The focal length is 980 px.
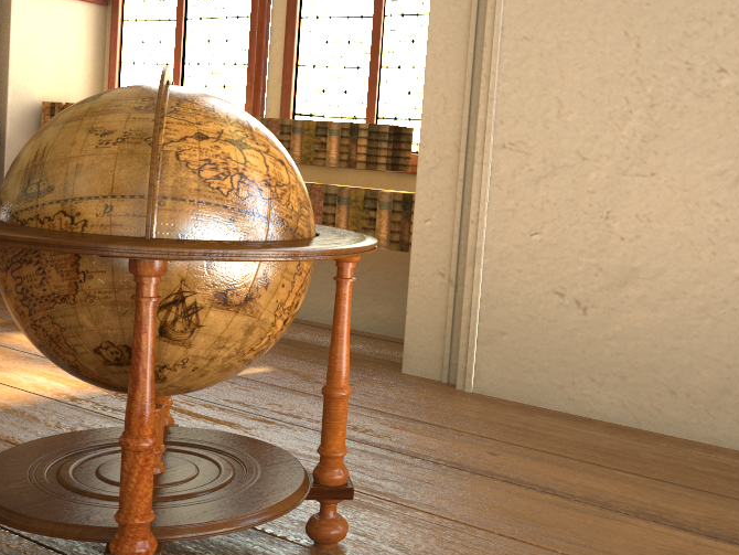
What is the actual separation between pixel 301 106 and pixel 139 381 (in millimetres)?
5010

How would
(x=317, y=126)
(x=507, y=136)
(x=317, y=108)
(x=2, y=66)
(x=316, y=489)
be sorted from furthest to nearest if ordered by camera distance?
(x=2, y=66), (x=317, y=108), (x=317, y=126), (x=507, y=136), (x=316, y=489)

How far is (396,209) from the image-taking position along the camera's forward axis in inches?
235

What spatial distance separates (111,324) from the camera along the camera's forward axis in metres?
2.54

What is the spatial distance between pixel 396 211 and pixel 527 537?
9.86 ft

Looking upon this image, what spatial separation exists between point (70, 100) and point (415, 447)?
17.2 feet

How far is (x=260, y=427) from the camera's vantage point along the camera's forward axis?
4398 mm

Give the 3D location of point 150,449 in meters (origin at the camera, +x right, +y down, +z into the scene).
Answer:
(-0.53, 0.42, 2.43)

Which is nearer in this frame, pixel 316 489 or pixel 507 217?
pixel 316 489

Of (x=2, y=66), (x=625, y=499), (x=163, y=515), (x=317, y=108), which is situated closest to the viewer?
(x=163, y=515)

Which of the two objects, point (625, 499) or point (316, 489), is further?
point (625, 499)

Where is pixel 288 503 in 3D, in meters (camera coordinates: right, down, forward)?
(-0.23, 0.64, 2.83)

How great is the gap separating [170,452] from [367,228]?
3085mm

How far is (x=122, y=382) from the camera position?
8.89 feet

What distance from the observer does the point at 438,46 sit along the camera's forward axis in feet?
17.8

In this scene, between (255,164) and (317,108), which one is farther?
(317,108)

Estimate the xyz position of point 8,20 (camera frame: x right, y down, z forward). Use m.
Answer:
(-2.78, -1.99, 7.69)

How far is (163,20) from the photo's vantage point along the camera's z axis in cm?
797

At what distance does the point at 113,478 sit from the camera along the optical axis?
292 centimetres

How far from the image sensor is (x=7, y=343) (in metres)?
5.80

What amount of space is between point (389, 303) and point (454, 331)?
4.62 feet

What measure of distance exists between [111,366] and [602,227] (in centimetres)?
290

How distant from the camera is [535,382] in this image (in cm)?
510
